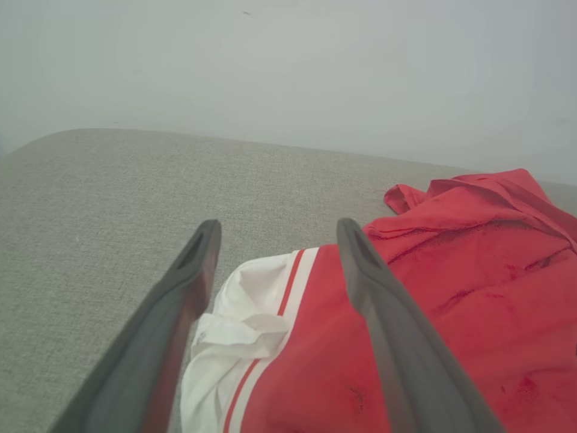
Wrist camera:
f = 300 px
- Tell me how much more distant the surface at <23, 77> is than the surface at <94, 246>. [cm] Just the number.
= 32
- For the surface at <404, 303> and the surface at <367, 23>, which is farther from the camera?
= surface at <367, 23>
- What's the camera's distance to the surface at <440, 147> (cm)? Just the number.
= 61
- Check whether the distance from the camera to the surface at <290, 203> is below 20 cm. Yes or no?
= no
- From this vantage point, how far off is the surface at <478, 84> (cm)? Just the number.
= 53
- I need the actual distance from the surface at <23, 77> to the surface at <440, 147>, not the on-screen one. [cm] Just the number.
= 87
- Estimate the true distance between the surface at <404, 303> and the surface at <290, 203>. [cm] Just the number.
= 25
